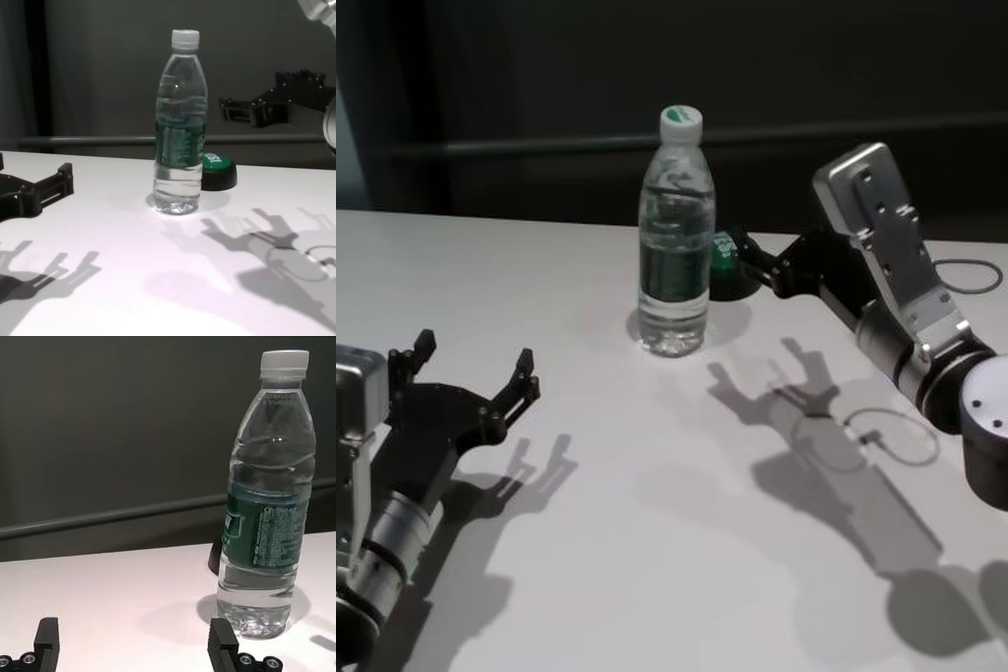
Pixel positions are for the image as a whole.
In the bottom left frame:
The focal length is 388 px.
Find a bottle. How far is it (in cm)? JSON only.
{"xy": [268, 506], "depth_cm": 27.5}
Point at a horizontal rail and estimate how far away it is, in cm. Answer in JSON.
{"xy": [97, 520], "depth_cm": 73.5}
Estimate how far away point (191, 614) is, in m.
0.353
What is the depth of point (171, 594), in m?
0.385
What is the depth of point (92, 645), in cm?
31.6
